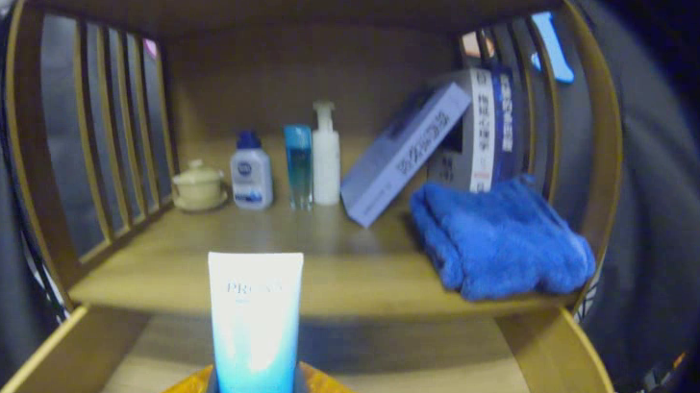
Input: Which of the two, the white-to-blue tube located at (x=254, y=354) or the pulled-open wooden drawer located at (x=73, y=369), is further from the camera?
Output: the pulled-open wooden drawer
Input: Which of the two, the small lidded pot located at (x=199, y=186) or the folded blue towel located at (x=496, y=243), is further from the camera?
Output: the small lidded pot
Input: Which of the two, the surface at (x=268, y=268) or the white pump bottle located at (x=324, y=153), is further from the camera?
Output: the white pump bottle located at (x=324, y=153)
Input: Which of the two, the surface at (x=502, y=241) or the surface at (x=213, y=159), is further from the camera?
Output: the surface at (x=213, y=159)
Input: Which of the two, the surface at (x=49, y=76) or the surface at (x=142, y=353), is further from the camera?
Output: the surface at (x=49, y=76)
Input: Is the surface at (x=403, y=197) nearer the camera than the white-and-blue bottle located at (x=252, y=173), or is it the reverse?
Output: the white-and-blue bottle located at (x=252, y=173)
